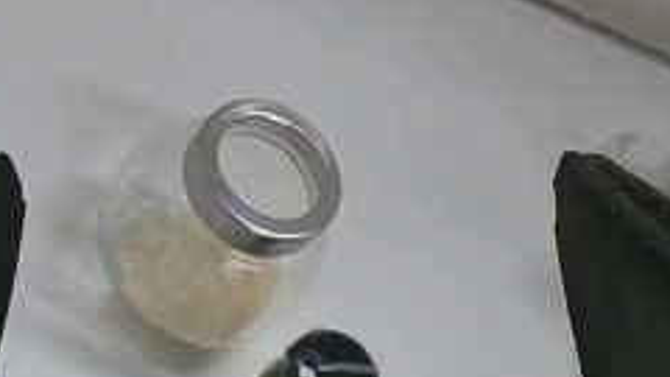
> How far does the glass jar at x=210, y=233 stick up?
104 millimeters
